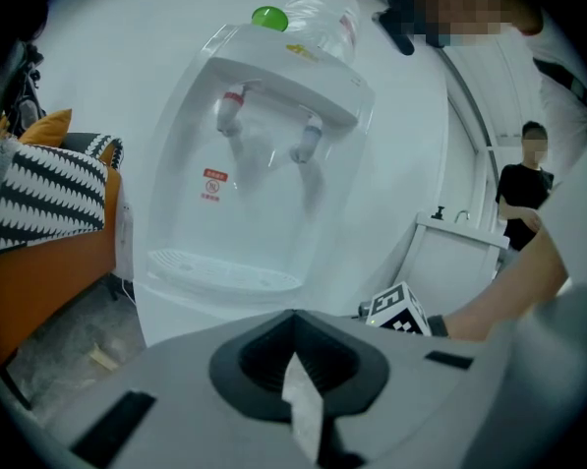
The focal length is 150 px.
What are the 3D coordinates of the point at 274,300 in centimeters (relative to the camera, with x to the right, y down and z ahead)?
(-2.9, 10.3, 21.7)

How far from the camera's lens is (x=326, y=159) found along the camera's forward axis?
22.8cm

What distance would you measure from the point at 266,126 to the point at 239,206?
0.424 feet

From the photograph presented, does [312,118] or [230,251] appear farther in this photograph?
[230,251]

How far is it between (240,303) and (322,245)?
0.16 m

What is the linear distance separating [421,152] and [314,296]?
0.99 metres

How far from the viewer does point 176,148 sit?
15.4 centimetres

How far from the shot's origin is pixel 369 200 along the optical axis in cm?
60.0

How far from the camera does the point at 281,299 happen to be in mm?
223

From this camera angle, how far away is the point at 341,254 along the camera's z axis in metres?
0.63

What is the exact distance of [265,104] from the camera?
18.2 centimetres

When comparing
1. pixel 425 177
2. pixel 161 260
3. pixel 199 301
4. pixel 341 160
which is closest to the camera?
pixel 161 260

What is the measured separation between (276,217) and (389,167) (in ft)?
2.18

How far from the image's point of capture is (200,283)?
0.16 metres

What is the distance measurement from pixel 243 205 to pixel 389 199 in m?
0.69

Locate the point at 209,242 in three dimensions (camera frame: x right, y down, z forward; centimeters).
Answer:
(-12.7, 1.1, 20.8)

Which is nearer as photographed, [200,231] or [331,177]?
[200,231]

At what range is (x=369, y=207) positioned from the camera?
610 mm

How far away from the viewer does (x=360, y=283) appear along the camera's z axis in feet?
2.33

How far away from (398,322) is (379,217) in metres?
0.60

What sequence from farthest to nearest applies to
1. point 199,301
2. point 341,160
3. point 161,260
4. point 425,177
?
point 425,177 → point 341,160 → point 199,301 → point 161,260

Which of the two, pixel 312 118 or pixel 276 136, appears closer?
pixel 312 118

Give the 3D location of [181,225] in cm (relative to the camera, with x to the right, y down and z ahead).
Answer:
(-16.6, -1.4, 19.0)
